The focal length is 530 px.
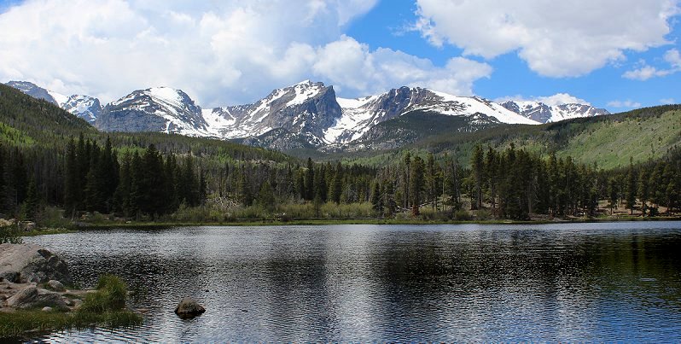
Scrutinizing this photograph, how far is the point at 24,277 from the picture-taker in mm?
46219

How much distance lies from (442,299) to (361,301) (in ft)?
23.0

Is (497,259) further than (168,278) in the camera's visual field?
Yes

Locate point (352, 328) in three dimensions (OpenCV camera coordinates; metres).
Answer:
(0.78, 10.60, 36.19)

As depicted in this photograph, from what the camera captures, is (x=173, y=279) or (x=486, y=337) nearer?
(x=486, y=337)

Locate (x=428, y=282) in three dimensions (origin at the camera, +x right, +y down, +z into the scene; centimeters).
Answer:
(897, 1118, 5416)

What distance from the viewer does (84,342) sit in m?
32.8

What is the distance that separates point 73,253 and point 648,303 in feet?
245

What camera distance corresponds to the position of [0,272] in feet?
147

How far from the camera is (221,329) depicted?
35.9 m

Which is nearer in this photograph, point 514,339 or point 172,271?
point 514,339

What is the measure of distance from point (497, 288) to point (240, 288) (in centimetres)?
2474

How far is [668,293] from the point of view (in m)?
46.2

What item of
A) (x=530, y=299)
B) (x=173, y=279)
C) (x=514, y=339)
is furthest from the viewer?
(x=173, y=279)

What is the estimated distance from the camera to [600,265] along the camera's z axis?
64.9 meters

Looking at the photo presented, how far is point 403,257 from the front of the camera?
75750 millimetres

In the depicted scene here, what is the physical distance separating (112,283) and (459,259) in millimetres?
45722

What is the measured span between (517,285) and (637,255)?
3158cm

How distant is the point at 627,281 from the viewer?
172 ft

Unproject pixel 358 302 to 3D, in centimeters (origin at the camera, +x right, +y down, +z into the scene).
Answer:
(153, 1090, 4453)

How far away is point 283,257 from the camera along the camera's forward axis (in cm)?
7706

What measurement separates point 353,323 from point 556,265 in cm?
3855

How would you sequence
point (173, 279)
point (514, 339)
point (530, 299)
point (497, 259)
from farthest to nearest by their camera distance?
point (497, 259), point (173, 279), point (530, 299), point (514, 339)
